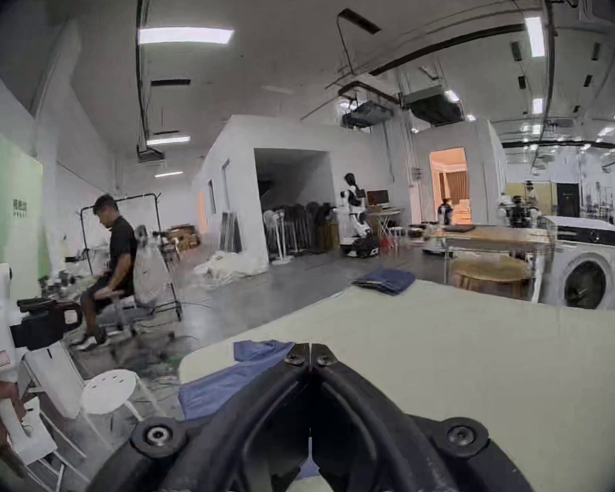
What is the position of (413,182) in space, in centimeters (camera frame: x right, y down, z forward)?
(304.3, -184.0, 569.8)

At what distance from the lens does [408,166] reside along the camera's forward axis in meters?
5.573

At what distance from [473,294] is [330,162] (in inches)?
190.17

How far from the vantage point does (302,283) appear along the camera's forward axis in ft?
9.972

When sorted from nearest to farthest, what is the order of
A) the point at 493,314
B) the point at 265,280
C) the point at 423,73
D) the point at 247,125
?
the point at 493,314
the point at 265,280
the point at 247,125
the point at 423,73

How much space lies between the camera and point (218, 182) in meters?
5.034

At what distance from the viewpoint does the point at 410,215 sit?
5727 mm

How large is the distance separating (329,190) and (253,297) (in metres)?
3.477

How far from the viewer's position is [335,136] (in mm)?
5161

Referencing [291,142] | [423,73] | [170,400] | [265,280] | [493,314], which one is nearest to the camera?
[493,314]

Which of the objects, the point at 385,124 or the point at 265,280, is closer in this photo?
the point at 265,280

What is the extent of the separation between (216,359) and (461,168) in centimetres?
711.5

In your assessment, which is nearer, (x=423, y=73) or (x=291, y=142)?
(x=291, y=142)

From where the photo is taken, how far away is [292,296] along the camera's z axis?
2.626m

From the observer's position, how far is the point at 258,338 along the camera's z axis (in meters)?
0.730

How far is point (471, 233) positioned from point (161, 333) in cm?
294.9

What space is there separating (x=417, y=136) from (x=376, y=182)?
6.824 feet

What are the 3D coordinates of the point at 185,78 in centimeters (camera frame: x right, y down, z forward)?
(-339.2, -470.1, 433.1)

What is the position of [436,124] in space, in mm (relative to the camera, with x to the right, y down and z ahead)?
(3720, -3520, 5025)

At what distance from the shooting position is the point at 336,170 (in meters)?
5.204

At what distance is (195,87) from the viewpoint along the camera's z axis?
484.4cm

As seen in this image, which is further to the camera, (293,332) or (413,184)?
(413,184)

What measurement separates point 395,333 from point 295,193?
608.9 cm
